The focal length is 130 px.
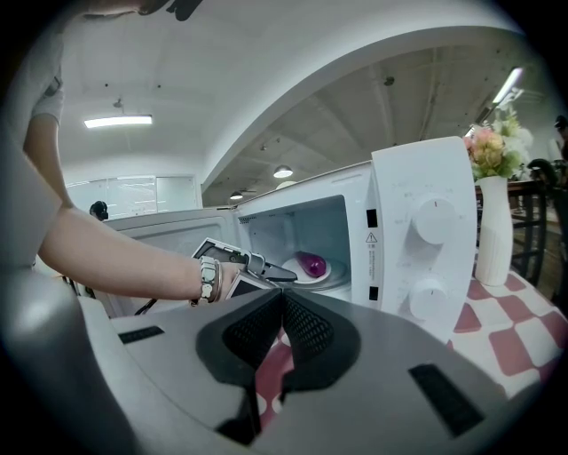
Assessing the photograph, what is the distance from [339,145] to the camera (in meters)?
3.60

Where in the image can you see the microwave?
[417, 222]

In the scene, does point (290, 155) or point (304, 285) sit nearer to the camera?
point (304, 285)

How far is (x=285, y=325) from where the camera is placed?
95 millimetres

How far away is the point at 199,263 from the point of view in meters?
0.16

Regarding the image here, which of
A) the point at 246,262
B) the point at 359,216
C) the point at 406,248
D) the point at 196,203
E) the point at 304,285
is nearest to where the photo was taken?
the point at 406,248

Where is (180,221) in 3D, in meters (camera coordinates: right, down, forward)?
(-0.227, -0.008, 0.250)

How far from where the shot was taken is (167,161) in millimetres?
2427

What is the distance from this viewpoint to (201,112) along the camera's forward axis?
2.06 meters

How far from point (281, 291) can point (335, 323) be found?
0.05m

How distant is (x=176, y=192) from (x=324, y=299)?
3793mm

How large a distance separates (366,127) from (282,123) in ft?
7.09

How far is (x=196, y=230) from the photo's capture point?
0.28 metres

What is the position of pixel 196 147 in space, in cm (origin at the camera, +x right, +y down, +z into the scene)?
(-229.8, -201.6, 284.8)

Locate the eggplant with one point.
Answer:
(311, 262)

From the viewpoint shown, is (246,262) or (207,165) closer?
(246,262)

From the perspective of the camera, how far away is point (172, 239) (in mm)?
237

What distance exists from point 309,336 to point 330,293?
0.18 m

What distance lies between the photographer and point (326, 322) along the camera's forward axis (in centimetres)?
6.1
